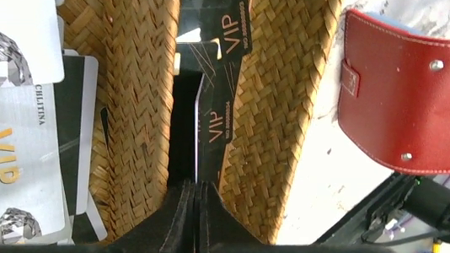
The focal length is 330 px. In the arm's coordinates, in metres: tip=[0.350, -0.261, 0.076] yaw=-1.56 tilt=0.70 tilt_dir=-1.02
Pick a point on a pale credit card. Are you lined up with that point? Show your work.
Pale credit card: pixel (0, 174)
Where the gripper would land if it went straight down: (148, 144)
Offset right in the image ≈ -0.070 m
Offset up in the image ≈ 0.010 m, ignoring height (the point only appears below the landing spot because of the viewpoint)
Image right, in the arm's axes = (cos(yaw), sin(yaw)) = (cos(-1.56), sin(-1.56)) = (0.011, -1.000)
Image up, in the arm's axes = (-sin(yaw), cos(yaw)) = (1.000, 0.011)
Move = offset right × image right + offset up × image up = -0.070 × (0.011, -1.000) + 0.010 × (1.000, 0.011) = (0.009, 0.070) m
Target = tip + move = (0.350, -0.261) + (0.009, 0.070) = (0.359, -0.191) m
Length of the move = √(0.009² + 0.070²) = 0.071 m
Lined up (within 0.02 m)? 0.071 ≥ 0.02, so no
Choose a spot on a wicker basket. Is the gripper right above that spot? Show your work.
Wicker basket: pixel (120, 11)
Where the gripper would land if it went straight down: (148, 144)
Offset right in the image ≈ -0.011 m
Offset up in the image ≈ 0.072 m
Image right, in the arm's axes = (cos(yaw), sin(yaw)) = (cos(-1.56), sin(-1.56)) = (0.011, -1.000)
Image up, in the arm's axes = (-sin(yaw), cos(yaw)) = (1.000, 0.011)
Move = offset right × image right + offset up × image up = -0.011 × (0.011, -1.000) + 0.072 × (1.000, 0.011) = (0.072, 0.012) m
Target = tip + move = (0.350, -0.261) + (0.072, 0.012) = (0.422, -0.249) m
Length of the move = √(0.072² + 0.012²) = 0.073 m
Lined up (within 0.02 m)? 0.073 ≥ 0.02, so no
